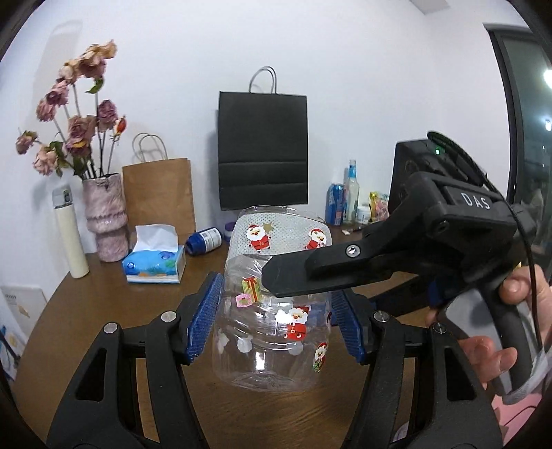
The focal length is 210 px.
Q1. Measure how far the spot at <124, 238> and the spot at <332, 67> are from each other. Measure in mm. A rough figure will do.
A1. 972 mm

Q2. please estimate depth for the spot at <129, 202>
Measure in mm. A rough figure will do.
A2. 515 mm

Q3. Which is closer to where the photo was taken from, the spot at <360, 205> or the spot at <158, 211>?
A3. the spot at <158, 211>

